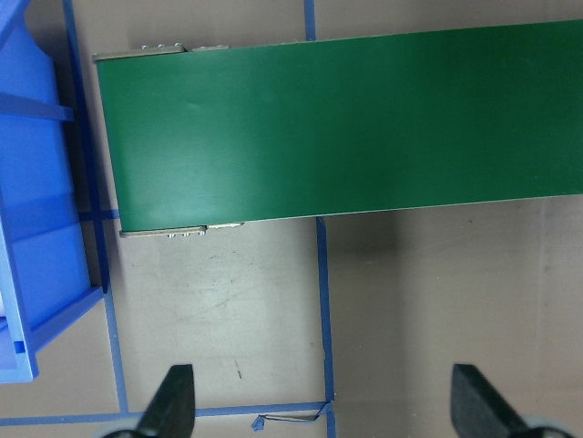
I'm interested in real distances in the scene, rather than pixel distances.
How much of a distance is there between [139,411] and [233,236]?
236 mm

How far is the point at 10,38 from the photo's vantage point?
0.354m

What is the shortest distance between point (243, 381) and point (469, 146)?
0.345m

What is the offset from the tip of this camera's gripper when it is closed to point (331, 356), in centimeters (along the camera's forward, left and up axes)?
(31.7, -3.0, -9.5)

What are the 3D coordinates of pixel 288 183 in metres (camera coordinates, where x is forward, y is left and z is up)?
(0.379, 0.005, 0.033)

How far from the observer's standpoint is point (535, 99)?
0.365m

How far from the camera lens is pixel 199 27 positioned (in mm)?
421

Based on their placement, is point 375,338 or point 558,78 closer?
point 558,78

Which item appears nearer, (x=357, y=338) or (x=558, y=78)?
(x=558, y=78)

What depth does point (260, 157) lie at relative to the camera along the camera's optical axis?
14.80 inches

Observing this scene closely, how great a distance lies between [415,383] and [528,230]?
0.211m

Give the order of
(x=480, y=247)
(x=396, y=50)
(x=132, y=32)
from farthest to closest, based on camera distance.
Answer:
(x=480, y=247), (x=132, y=32), (x=396, y=50)

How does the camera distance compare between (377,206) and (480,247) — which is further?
(480,247)

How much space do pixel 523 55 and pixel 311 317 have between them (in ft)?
1.062

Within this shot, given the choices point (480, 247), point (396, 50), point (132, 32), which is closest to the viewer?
point (396, 50)

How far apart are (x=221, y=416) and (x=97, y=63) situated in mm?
392

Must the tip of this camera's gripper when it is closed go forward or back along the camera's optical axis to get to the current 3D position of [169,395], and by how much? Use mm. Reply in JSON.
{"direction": "back", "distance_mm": 38}

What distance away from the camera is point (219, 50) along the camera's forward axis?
36.1 cm

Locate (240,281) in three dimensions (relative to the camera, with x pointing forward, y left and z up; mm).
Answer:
(463, 59, -66)

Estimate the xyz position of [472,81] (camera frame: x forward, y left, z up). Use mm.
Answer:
(365, -154, 120)

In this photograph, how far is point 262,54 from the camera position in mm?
362

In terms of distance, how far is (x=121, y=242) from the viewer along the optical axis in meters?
0.456

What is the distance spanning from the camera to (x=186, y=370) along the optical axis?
0.462ft

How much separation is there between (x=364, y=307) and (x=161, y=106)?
0.293m

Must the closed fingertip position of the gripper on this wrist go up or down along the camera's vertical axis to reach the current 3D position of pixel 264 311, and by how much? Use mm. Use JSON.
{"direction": "down", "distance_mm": 43}

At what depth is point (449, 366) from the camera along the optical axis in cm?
47.9

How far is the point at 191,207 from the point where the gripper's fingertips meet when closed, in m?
0.255
